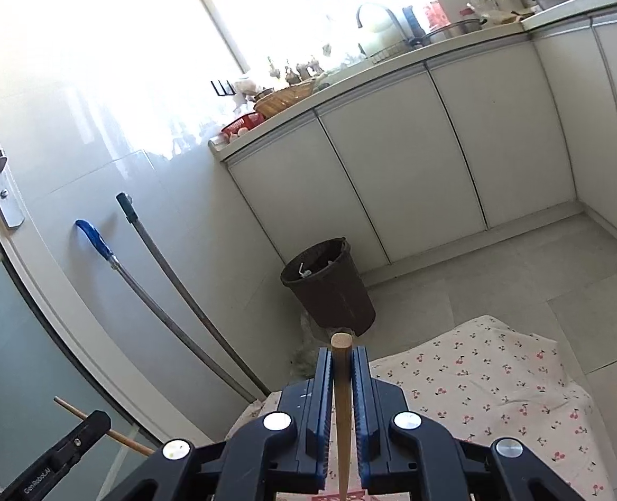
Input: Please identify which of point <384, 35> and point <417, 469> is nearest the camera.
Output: Point <417, 469>.
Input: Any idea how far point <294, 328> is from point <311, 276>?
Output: 31.5 cm.
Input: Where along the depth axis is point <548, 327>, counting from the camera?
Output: 67.2 cm.
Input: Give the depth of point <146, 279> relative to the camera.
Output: 72.5 cm.
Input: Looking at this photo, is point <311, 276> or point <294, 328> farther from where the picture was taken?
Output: Point <294, 328>.
